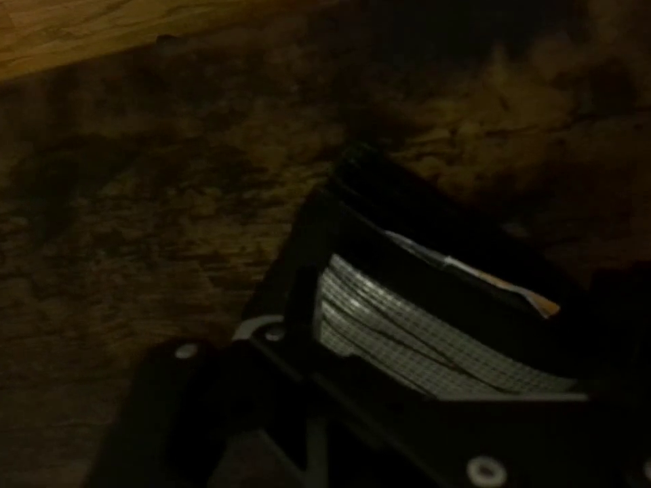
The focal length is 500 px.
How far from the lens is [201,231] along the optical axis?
19.2cm

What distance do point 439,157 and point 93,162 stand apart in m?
0.124

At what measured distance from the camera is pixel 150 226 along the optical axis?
19.6 cm

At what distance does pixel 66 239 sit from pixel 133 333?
48 mm

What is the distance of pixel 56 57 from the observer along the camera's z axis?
172 mm

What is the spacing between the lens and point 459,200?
0.168 metres

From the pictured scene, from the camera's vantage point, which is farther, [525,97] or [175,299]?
[175,299]

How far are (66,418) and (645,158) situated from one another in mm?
275

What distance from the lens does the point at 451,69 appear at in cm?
15.1

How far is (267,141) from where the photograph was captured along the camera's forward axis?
17.2 centimetres

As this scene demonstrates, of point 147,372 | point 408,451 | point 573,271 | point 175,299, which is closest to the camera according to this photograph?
point 408,451

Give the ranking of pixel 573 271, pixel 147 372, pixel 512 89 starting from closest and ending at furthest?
pixel 147 372 < pixel 512 89 < pixel 573 271

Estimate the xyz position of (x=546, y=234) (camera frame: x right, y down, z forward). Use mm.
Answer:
(77, -3, 168)

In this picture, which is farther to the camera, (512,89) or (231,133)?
(231,133)

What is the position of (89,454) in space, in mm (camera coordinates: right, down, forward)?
(-120, 108, 264)

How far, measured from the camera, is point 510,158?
15.9 centimetres

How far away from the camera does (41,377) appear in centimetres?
24.4

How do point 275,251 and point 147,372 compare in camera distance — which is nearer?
point 147,372

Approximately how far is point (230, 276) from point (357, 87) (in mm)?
89

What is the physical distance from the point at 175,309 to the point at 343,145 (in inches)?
3.98

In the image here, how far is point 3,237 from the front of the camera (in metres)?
0.210

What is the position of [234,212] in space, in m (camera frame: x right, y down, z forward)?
(-0.033, -0.012, 0.186)

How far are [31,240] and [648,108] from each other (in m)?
0.228
